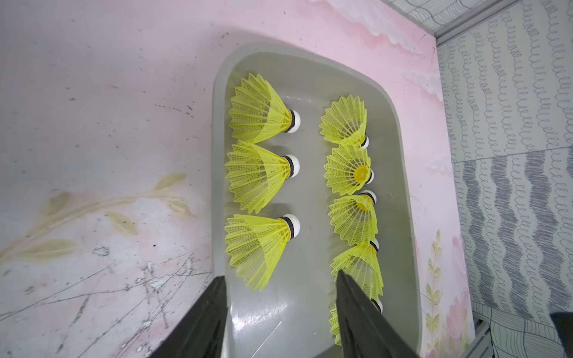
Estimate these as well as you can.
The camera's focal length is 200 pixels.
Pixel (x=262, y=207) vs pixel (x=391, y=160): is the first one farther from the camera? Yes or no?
No.
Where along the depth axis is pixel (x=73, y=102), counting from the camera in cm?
15.9 centimeters.
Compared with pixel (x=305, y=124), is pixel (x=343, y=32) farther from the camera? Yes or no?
Yes.
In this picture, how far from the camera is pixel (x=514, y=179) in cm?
46.8 centimeters.
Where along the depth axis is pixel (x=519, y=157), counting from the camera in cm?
46.1 centimeters.
